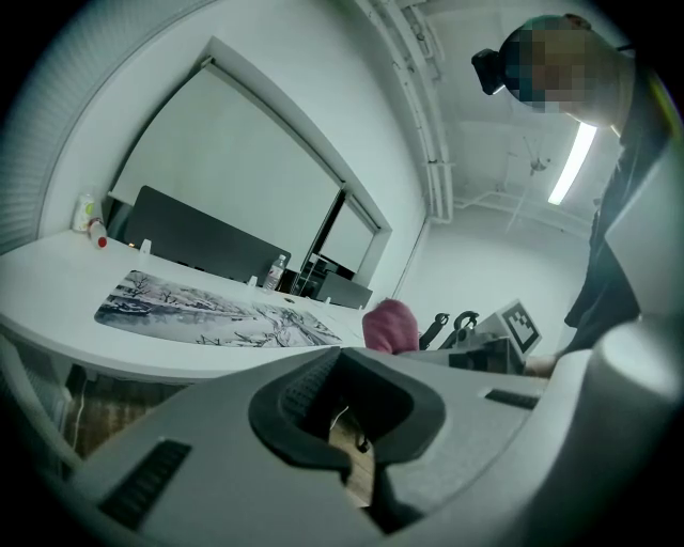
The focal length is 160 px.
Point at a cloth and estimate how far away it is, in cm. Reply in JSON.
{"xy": [390, 324], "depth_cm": 17.0}
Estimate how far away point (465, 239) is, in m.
2.510
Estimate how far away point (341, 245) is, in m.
1.633
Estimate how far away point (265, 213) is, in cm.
93.7
